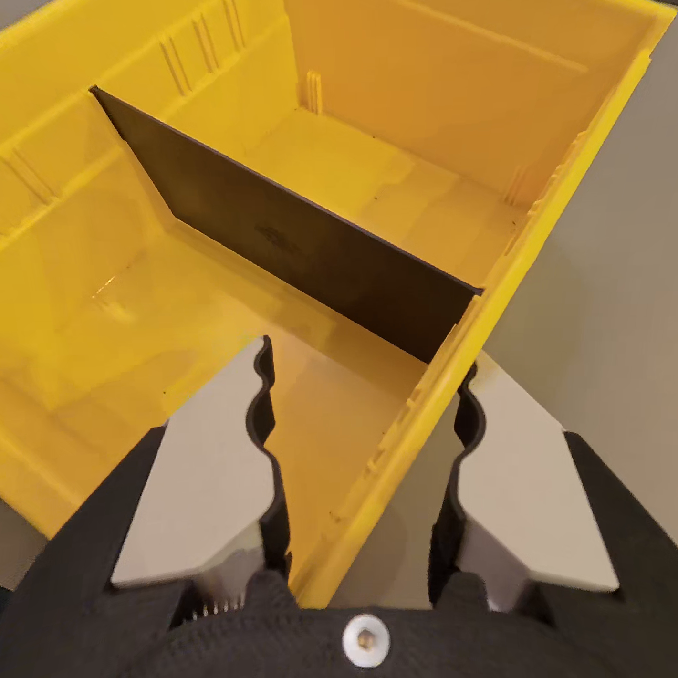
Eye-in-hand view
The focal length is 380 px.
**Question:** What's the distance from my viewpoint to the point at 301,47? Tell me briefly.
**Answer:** The point at 301,47 appears at a camera distance of 270 millimetres.

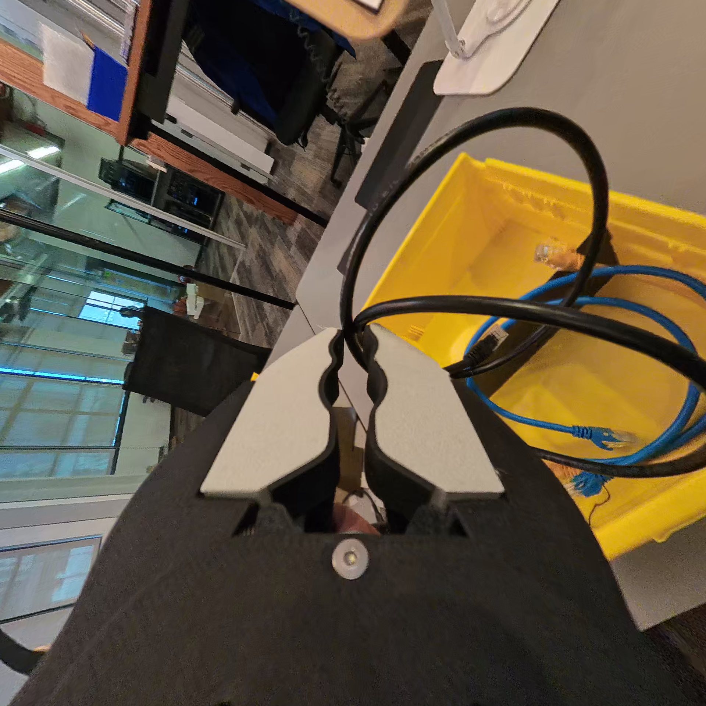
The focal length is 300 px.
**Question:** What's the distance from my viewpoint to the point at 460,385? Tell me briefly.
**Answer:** The point at 460,385 appears at a camera distance of 93 millimetres.

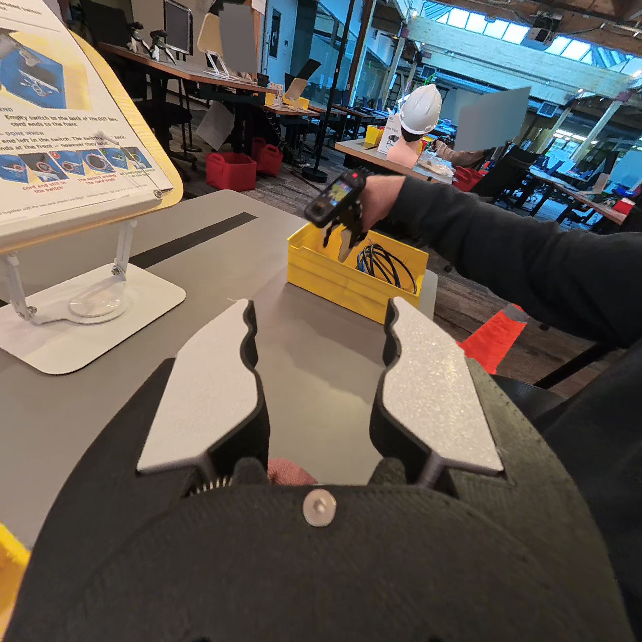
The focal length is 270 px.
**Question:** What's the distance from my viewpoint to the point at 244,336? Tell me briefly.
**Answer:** The point at 244,336 appears at a camera distance of 98 millimetres.

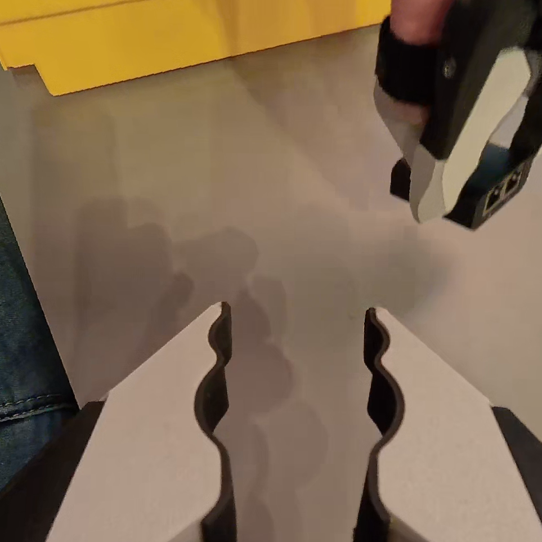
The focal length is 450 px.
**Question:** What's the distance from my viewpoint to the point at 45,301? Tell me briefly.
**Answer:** The point at 45,301 appears at a camera distance of 253 millimetres.

